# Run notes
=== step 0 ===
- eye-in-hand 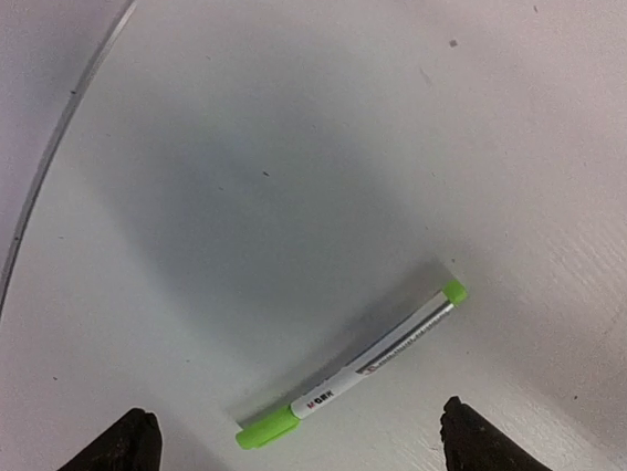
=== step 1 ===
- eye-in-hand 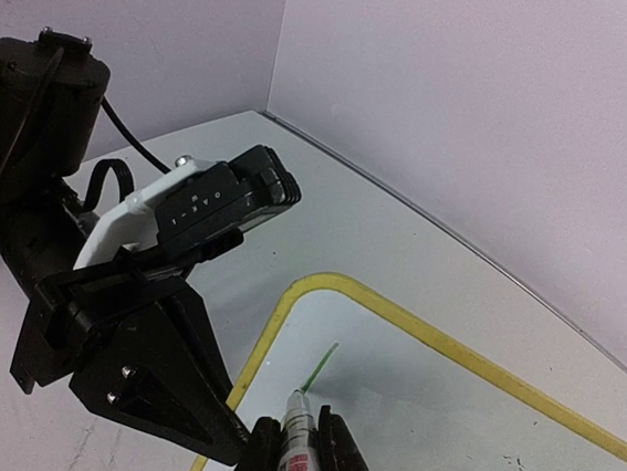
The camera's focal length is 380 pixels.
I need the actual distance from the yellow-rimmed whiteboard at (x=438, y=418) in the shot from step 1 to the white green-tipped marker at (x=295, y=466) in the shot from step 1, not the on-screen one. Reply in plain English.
In the real scene, the yellow-rimmed whiteboard at (x=438, y=418) in the shot from step 1 and the white green-tipped marker at (x=295, y=466) in the shot from step 1 are separated by 7.9 cm, point to point.
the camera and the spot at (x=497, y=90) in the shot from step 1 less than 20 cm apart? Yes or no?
No.
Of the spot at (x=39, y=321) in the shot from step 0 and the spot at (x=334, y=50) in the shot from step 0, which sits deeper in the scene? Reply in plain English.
Of the two, the spot at (x=39, y=321) in the shot from step 0 and the spot at (x=334, y=50) in the shot from step 0, the farther is the spot at (x=39, y=321) in the shot from step 0.
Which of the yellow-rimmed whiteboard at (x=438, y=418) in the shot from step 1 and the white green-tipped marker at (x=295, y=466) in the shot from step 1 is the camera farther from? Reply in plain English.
Of the yellow-rimmed whiteboard at (x=438, y=418) in the shot from step 1 and the white green-tipped marker at (x=295, y=466) in the shot from step 1, the camera is farther from the yellow-rimmed whiteboard.
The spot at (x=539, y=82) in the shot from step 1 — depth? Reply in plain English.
The distance between the lens and the spot at (x=539, y=82) in the shot from step 1 is 40.5 cm.
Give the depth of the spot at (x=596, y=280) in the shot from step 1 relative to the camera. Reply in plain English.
The camera sees the spot at (x=596, y=280) in the shot from step 1 at a depth of 43.5 cm.
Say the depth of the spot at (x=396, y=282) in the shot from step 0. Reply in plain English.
The camera sees the spot at (x=396, y=282) in the shot from step 0 at a depth of 17.0 cm.
